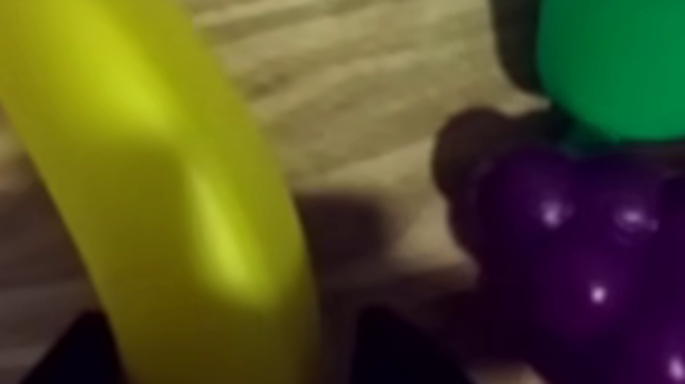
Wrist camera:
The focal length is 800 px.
the spot at pixel <587, 343> rearward offset from the banana at pixel <152, 163>	3 cm
nearer to lens (the spot at pixel <476, 317> / the spot at pixel <300, 89>)	The spot at pixel <300, 89>
larger camera distance the spot at pixel <175, 274> or the spot at pixel <462, 37>	The spot at pixel <462, 37>
camera depth of the spot at pixel <546, 29>	12 cm
